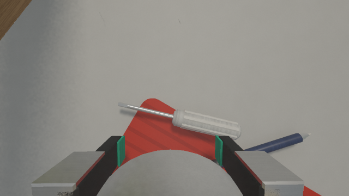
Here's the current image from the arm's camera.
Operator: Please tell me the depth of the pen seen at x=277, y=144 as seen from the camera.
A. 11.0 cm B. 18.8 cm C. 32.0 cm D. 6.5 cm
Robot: B
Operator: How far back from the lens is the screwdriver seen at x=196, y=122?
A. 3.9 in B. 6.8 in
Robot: B
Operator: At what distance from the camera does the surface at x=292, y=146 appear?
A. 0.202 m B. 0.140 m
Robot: A
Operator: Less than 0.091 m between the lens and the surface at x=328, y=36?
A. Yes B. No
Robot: B
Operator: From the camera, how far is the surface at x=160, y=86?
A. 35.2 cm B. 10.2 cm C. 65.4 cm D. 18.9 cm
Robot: D
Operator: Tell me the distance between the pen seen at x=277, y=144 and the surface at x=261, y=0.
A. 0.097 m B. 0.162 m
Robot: B
